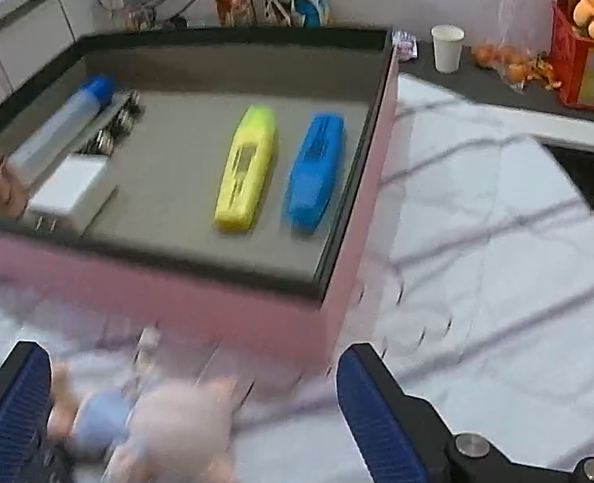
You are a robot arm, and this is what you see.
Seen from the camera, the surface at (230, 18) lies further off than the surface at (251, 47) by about 73cm.
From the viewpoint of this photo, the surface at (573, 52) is 82cm away.
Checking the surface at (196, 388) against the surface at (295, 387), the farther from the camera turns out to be the surface at (295, 387).
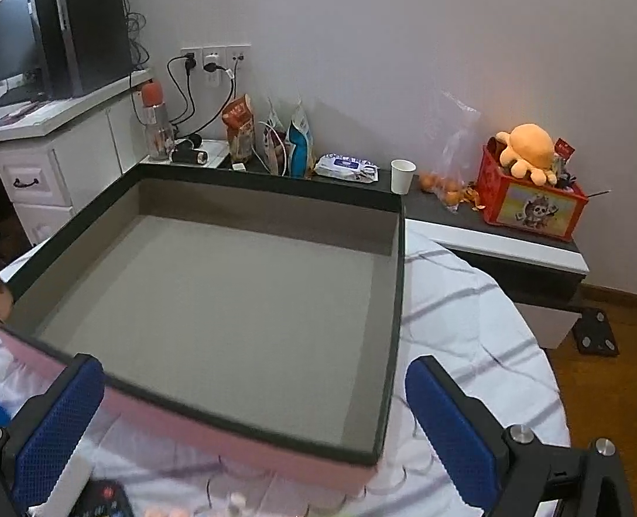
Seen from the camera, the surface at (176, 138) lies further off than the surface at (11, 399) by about 100cm.
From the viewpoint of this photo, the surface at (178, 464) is 18cm away.
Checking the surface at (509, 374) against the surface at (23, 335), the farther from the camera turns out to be the surface at (509, 374).
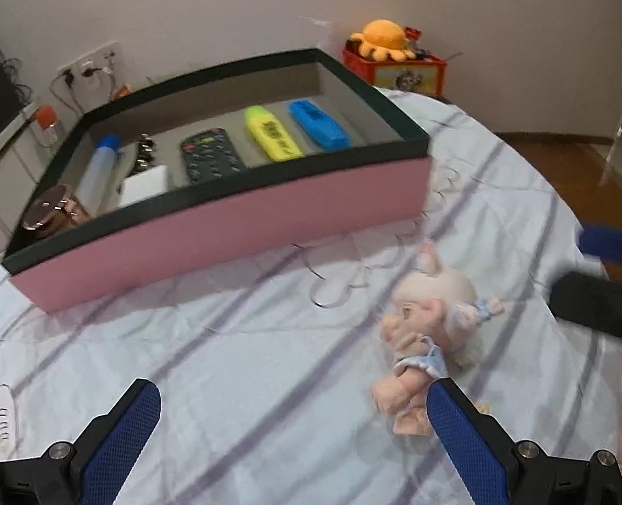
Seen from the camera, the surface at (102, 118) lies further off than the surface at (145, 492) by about 19cm.
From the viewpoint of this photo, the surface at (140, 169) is 25cm away.
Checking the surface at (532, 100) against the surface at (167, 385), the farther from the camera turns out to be the surface at (532, 100).
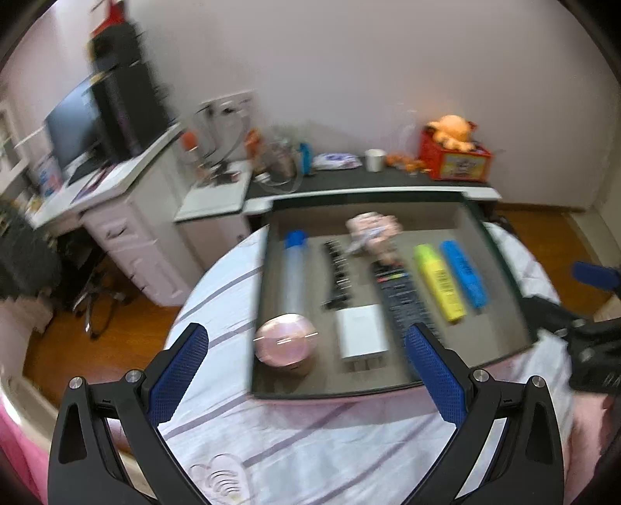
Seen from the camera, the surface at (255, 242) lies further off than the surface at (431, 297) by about 9cm.
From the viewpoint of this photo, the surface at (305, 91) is 84cm away.
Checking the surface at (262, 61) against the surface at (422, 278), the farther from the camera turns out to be the surface at (262, 61).
